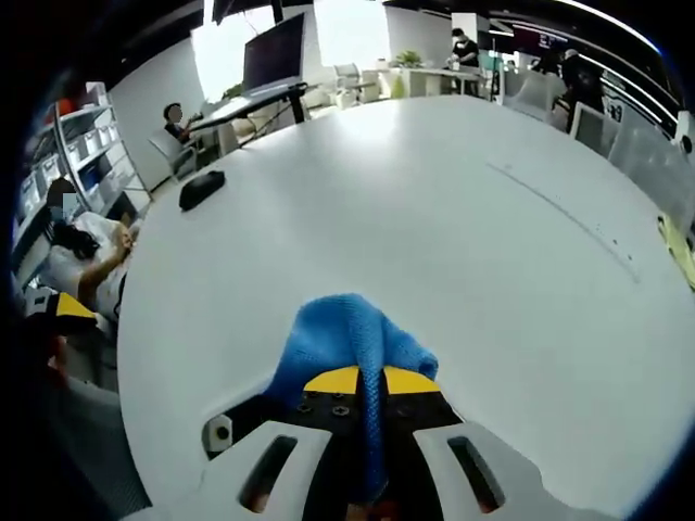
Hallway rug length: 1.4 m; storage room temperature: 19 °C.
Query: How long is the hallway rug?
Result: The hallway rug is 1.4 m long.
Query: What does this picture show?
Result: A gripper with yellow tips holds a blue cloth over a large white table with some marks on it, in an office where several people are sitting or standing around.
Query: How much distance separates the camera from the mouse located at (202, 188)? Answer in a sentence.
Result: The z-distance from the camera to the mouse located at (202, 188) is 306 mm.
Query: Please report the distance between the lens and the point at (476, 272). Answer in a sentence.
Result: From the lens, the point at (476, 272) is about 168 mm away.
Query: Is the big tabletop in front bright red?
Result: No, it's white.
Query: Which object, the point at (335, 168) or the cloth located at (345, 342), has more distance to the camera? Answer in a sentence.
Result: Given the point at (335, 168) and the cloth located at (345, 342), the farther one from the lens is the point at (335, 168).
